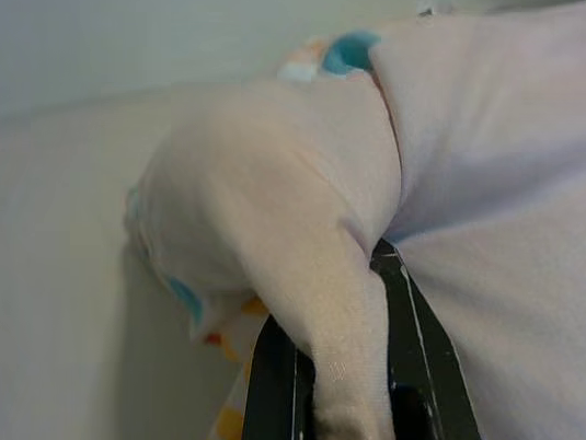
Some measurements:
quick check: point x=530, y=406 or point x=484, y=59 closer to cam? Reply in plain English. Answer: Point x=530, y=406 is closer.
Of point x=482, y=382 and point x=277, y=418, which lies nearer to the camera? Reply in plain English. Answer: Going with point x=277, y=418.
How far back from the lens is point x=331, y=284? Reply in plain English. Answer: Roughly 0.066 m from the viewpoint.
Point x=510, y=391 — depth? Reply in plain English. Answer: I'd estimate 0.081 m.
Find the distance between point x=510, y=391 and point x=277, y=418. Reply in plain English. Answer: My estimate is 0.046 m.
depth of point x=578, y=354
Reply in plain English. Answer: Close to 0.081 m.
